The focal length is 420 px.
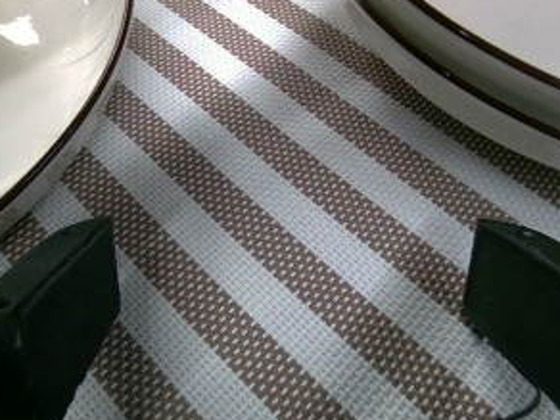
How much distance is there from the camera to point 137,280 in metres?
0.099

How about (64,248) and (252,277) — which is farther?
(252,277)

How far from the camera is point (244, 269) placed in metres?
0.102

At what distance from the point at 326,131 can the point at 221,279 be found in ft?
0.177

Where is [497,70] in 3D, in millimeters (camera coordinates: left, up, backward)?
(-42, 27, -84)

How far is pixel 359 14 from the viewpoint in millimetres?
108

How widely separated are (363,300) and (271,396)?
0.031 m

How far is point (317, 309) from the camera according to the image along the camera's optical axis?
0.323 feet

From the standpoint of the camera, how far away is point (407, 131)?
12.5 cm

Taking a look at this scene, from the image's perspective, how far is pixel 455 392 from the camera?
0.301 feet

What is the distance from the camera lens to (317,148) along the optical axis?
0.396 feet

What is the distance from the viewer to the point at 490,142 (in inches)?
4.90

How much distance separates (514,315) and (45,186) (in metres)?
0.092

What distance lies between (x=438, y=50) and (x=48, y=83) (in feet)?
0.340

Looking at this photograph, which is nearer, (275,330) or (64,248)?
(64,248)

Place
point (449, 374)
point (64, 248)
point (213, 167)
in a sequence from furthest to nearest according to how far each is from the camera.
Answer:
point (213, 167)
point (449, 374)
point (64, 248)

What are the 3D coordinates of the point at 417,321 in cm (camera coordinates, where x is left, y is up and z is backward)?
(-3.2, -2.6, -9.9)

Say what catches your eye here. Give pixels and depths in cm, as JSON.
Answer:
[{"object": "placemat", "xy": [300, 225], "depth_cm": 10.9}]
